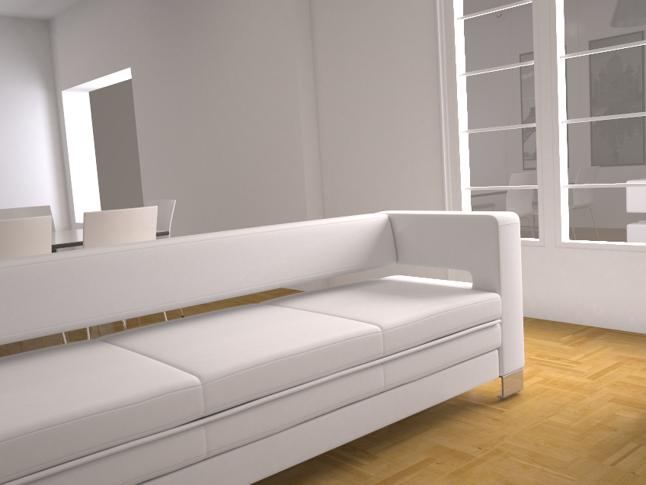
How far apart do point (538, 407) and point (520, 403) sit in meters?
0.09

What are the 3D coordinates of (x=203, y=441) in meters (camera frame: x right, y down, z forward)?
(-0.35, 0.59, 2.01)

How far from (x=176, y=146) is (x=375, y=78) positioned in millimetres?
3056

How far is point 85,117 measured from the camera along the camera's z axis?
1029 centimetres

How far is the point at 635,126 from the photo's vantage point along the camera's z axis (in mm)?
3914

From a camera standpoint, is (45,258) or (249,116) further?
(249,116)

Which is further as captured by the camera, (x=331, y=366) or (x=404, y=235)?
(x=404, y=235)

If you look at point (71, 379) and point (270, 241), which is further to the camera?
point (270, 241)

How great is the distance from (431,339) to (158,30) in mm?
6141

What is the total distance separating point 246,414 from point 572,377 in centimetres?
189

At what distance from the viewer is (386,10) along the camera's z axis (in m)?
5.24

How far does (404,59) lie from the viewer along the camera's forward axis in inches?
203

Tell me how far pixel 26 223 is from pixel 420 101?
2.87 metres

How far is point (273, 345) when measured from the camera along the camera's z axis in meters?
2.25

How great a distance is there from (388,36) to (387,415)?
11.7 feet

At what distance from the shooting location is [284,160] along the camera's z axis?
6.16m

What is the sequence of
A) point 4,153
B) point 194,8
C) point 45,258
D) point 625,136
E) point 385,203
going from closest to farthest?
point 45,258 < point 625,136 < point 385,203 < point 194,8 < point 4,153

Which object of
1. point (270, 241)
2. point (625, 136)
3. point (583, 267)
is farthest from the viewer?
point (583, 267)

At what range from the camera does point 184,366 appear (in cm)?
210

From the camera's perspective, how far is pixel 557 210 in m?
4.32

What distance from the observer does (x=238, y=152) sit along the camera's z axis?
672 centimetres

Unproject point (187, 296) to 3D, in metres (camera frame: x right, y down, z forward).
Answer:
(-0.53, 0.21, 2.64)

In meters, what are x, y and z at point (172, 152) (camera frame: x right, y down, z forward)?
(-1.70, -1.02, 7.73)
